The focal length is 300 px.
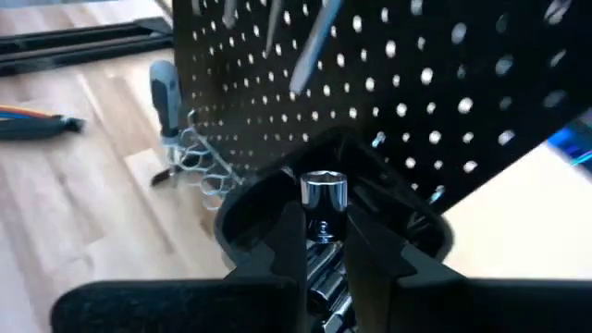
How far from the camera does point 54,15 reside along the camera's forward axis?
58.8 centimetres

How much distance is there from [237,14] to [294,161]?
12.8cm

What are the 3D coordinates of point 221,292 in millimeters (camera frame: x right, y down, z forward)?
(-9, 15, 35)

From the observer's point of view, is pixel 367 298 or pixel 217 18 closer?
pixel 367 298

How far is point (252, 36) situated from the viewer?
22.7 cm

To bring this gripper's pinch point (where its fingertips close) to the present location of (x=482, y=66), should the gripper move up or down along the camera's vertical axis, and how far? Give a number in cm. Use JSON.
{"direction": "up", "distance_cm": 6.3}

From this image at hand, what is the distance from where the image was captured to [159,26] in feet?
2.037

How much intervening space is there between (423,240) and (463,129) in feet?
0.214

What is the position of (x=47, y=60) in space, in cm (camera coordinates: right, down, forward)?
(-43.3, -18.4, 50.8)

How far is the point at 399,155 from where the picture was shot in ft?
0.600

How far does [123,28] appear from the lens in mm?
598

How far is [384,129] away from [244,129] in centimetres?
15.7

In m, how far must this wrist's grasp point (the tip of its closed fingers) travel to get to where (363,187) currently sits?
0.087

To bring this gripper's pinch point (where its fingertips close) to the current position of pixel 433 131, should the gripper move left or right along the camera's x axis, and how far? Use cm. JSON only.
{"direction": "right", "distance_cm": 6.1}

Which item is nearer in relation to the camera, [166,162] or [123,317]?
[123,317]

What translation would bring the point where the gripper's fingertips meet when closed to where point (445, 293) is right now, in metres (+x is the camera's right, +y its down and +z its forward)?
(0.010, 0.000, -0.066)

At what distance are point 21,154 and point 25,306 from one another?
21.7 cm

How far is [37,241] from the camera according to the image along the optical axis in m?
0.366

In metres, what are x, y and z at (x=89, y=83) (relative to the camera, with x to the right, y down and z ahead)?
(-0.371, -0.148, 0.521)

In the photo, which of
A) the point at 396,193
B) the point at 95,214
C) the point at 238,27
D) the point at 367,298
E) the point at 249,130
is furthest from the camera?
the point at 95,214

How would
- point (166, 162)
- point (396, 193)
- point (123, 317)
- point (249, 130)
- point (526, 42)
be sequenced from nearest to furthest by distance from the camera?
point (123, 317), point (526, 42), point (396, 193), point (249, 130), point (166, 162)

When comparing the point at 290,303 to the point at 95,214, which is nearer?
the point at 290,303

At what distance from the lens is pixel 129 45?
57.6cm

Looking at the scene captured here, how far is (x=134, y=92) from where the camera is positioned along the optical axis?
1.754ft

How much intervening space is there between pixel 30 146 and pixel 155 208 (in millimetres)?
207

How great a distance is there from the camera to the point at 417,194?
0.177 m

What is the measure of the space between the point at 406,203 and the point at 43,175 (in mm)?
484
